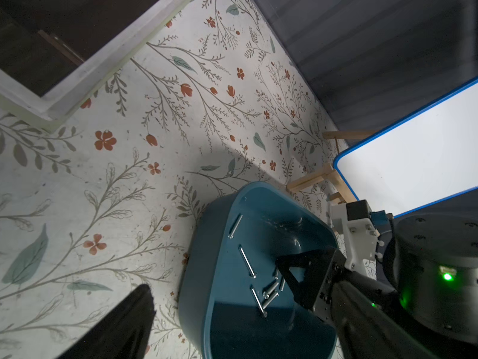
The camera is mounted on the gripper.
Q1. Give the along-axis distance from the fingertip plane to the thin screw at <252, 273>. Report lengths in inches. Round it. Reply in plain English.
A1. Around 5 inches forward.

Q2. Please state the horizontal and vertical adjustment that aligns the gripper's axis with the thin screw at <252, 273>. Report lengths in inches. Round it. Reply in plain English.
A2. Go 1 inch right and 5 inches down.

